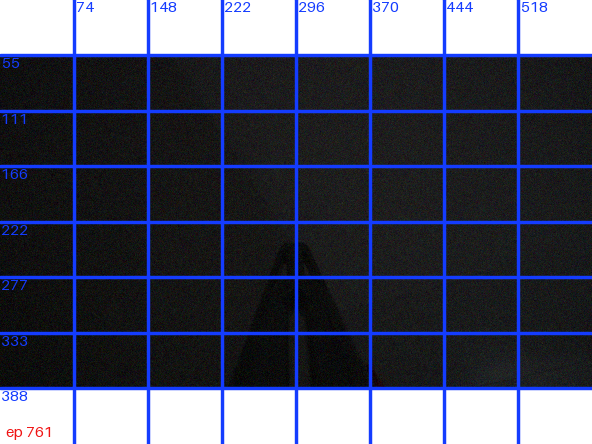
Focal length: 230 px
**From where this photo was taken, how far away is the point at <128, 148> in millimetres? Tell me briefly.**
203 mm.

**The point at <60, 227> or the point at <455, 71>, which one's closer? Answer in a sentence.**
That's the point at <60, 227>.

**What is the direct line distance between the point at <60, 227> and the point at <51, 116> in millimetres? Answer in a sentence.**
It's about 88 mm.

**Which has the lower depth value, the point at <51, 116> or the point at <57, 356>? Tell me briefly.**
The point at <57, 356>, it seems.

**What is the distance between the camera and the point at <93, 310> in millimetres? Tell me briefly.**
Maybe 138 mm.

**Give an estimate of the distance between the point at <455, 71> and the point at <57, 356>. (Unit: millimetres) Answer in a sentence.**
The distance is about 648 mm.

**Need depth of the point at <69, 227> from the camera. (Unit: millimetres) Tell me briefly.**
About 142 mm from the camera.

